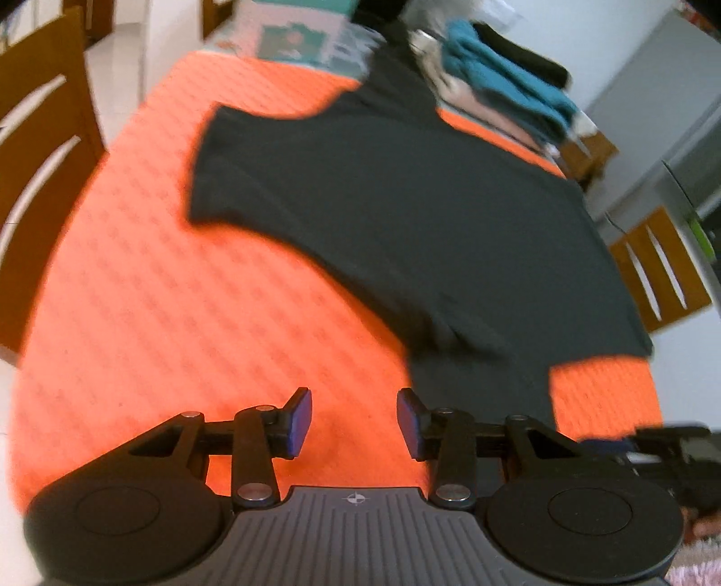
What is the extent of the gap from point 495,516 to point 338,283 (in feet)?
0.737

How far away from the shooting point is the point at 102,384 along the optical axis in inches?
6.48

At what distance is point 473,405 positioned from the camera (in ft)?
0.817

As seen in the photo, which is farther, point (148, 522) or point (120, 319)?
point (120, 319)

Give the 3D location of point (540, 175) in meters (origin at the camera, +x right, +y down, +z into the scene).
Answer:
(0.345, -0.257, 0.527)

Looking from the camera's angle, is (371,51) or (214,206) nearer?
(214,206)

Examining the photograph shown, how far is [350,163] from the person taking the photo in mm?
335

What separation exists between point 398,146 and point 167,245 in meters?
0.298

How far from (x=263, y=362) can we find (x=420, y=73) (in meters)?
0.698

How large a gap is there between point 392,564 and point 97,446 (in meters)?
0.197

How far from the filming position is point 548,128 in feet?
1.814

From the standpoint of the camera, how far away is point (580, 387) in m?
0.319

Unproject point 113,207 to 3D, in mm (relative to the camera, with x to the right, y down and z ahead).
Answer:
(-201, -87, 217)

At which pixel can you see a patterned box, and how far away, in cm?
[297, 35], 39.1 cm

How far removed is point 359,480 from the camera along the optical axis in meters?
0.199

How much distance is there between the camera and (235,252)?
0.797ft

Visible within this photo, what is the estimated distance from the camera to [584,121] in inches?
36.24

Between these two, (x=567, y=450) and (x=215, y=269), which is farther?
(x=215, y=269)
